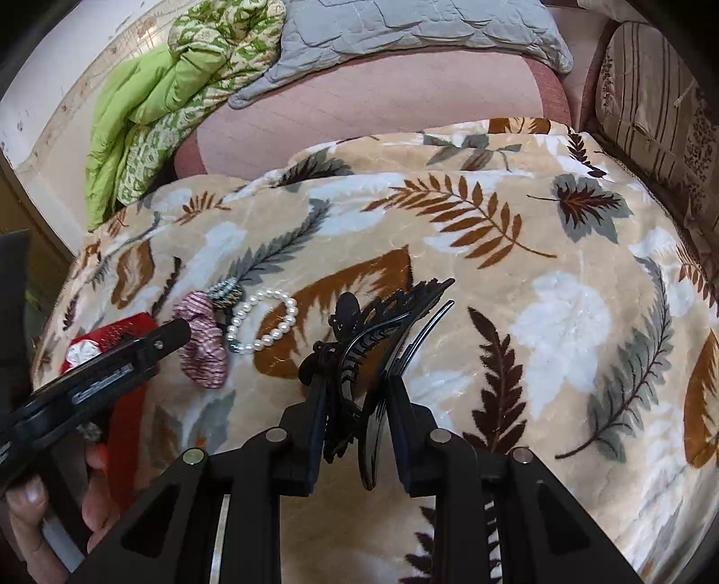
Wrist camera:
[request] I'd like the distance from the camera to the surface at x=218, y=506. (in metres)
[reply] The z-distance from the camera to the surface at x=218, y=506 is 0.060 m.
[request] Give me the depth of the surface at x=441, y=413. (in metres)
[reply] The camera is separated from the surface at x=441, y=413 by 0.166 m.
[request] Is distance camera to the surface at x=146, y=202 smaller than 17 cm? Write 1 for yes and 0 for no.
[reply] 0
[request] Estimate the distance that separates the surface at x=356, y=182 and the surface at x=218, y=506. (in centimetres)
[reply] The distance separating the surface at x=356, y=182 and the surface at x=218, y=506 is roughly 35.0 cm.
